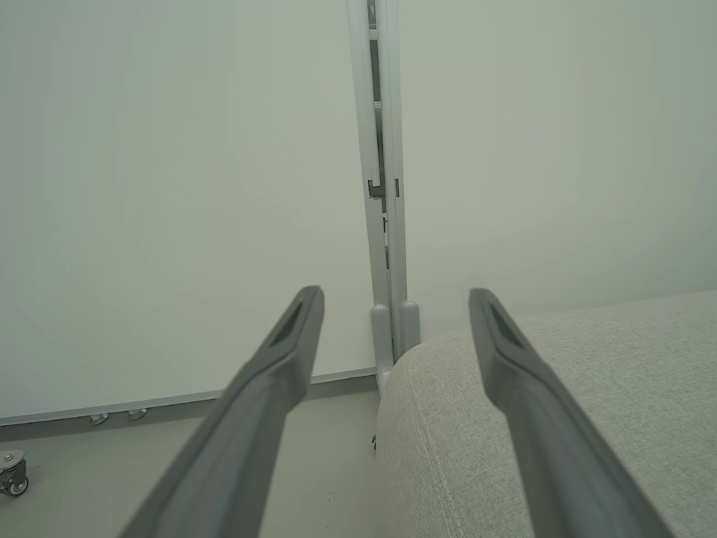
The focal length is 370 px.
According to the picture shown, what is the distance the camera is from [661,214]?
0.758m

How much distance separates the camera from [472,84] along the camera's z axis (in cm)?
65.1

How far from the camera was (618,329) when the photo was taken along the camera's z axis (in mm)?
382

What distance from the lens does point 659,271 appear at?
806 mm

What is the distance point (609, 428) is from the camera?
263mm

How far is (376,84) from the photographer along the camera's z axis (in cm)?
65.3

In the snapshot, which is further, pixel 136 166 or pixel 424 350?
pixel 136 166

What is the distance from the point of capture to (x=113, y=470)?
740mm

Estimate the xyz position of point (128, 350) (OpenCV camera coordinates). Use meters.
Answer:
(-0.469, 0.168, 0.773)

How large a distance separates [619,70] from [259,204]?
732 millimetres

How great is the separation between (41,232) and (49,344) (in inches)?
9.15

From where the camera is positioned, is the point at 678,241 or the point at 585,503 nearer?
the point at 585,503

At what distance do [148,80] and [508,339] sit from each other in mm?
730

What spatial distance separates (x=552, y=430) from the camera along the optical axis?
0.211 ft

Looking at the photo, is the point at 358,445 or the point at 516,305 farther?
the point at 516,305

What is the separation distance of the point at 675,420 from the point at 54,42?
3.025ft

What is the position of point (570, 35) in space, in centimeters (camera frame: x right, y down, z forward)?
(38.7, -42.6, 63.3)
